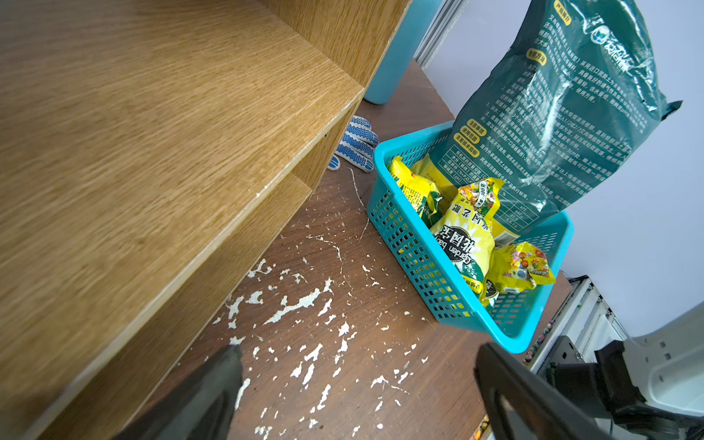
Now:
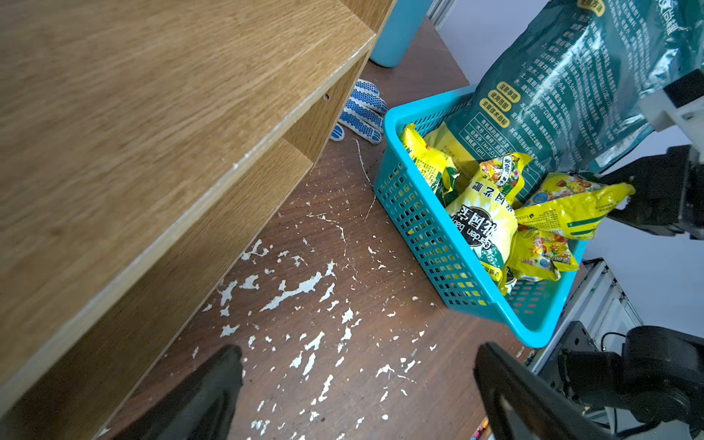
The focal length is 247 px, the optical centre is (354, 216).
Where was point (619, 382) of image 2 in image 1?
[602, 391]
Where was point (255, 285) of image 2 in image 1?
[260, 300]
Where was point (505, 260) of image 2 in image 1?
[485, 273]
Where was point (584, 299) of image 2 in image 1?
[571, 315]
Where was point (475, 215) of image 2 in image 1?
[455, 233]
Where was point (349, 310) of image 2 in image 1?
[345, 324]
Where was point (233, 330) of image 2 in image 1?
[239, 342]
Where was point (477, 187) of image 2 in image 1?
[456, 209]
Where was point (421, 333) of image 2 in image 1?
[413, 346]
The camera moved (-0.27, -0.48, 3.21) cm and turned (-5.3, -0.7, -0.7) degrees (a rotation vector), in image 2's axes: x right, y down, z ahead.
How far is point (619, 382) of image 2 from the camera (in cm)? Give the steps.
Same point in image 1: (602, 391)
Lens distortion: small, but non-square pixels can throw off triangulation
Estimated depth ≈ 30.4 cm
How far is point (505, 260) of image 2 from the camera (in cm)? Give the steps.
Same point in image 1: (485, 273)
Lens distortion: small
Corrected for the turn = (485, 273) rotated by (5.3, 0.7, 0.7) degrees = (486, 251)
Disparity in x = 486 − 505 = -19 px
Pixels from centre = 486 − 354 = 132 px
Depth = (focal length × move right − pixels from centre × move ahead) ÷ disparity = (247 × (-0.27) − 132 × 3.21) ÷ (-19) = (-66.69 − 423.72) ÷ (-19) = -490.41 ÷ (-19) = 25.8 cm
